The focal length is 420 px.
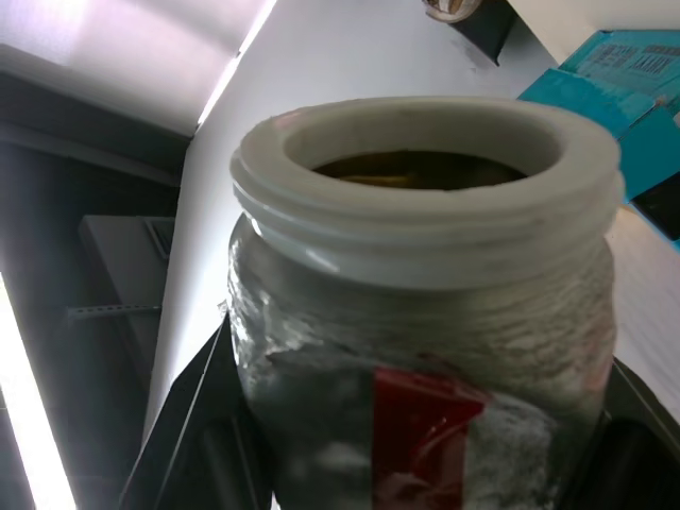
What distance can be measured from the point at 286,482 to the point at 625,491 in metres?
0.05

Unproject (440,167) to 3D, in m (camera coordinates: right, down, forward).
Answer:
(0.016, -0.015, 0.068)

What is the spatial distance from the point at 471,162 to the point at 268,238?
3.4 cm

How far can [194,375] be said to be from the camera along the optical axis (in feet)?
0.22

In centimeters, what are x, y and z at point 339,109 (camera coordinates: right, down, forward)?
(0.0, -2.2, 6.3)

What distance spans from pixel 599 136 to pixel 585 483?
0.05 metres

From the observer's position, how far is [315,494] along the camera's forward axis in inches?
2.37

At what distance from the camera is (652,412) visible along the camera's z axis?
6.0cm

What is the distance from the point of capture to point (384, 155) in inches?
2.67

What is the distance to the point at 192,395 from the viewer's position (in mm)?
63

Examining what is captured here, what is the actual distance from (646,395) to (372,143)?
0.191 ft

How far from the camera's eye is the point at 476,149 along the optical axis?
0.214ft

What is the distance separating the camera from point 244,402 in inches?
2.41

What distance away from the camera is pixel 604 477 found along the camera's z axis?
60mm
